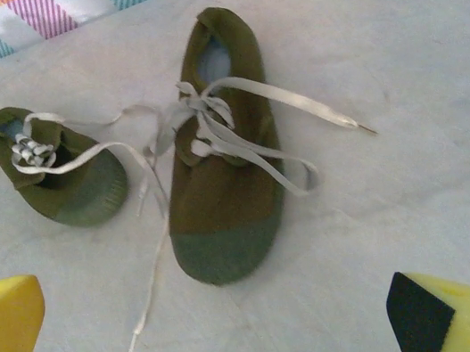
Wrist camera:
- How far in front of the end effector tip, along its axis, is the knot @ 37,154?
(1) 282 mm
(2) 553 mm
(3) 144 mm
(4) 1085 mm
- 1
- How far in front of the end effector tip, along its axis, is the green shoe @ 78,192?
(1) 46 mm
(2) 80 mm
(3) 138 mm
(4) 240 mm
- 4
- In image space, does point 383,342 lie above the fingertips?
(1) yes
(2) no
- 2
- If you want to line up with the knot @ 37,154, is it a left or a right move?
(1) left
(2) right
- 1
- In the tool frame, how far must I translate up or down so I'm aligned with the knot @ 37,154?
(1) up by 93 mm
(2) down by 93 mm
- 2
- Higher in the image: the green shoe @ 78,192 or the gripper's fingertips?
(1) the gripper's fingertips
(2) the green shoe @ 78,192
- 2
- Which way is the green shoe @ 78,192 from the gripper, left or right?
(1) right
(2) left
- 2
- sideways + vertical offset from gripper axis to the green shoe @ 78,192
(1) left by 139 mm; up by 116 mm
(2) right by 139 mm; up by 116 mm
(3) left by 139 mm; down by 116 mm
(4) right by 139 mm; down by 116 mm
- 3
